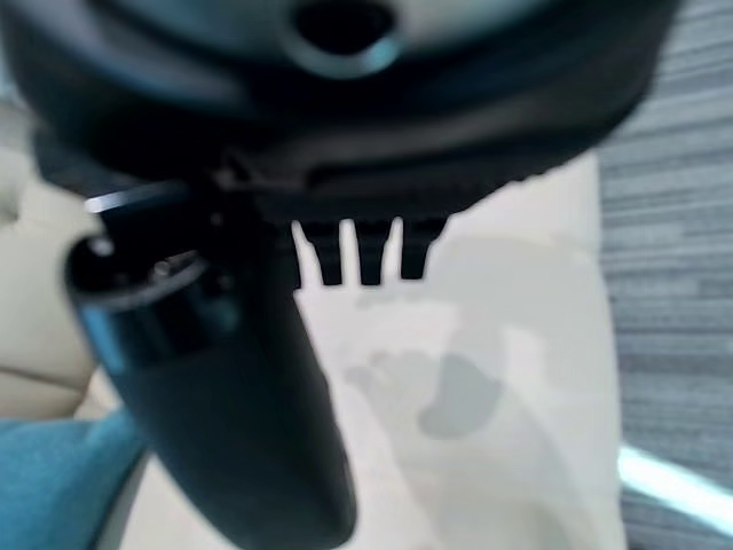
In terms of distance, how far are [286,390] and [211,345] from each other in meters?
0.021

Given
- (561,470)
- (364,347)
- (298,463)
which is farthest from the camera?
(364,347)

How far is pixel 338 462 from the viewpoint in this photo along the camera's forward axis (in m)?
0.098

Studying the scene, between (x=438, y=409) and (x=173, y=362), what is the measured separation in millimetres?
190

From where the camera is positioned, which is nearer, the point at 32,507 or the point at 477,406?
the point at 477,406

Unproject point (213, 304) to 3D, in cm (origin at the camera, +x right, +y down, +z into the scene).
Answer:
(-2.8, 0.3, 6.3)

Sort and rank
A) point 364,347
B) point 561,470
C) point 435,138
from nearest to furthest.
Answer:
point 435,138
point 561,470
point 364,347

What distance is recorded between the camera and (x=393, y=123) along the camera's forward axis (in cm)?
5.1

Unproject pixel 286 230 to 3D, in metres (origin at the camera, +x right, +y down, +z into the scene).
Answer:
(-0.018, -0.013, 0.079)

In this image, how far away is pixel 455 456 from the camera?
0.679ft

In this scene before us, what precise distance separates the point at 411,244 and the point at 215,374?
0.275 ft

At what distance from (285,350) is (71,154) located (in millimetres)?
50

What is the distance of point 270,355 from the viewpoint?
2.81 inches

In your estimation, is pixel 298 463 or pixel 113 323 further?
pixel 298 463

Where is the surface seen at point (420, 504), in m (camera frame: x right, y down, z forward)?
(0.033, 0.129, 0.206)

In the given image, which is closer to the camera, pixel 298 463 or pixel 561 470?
pixel 298 463

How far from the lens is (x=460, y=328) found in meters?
0.233

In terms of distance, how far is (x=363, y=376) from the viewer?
25.3 centimetres

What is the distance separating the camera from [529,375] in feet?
0.682

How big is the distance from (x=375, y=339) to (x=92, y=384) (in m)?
0.467

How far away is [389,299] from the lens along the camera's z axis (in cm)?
26.6

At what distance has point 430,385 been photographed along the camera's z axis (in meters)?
0.229

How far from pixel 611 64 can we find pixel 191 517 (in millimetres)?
377
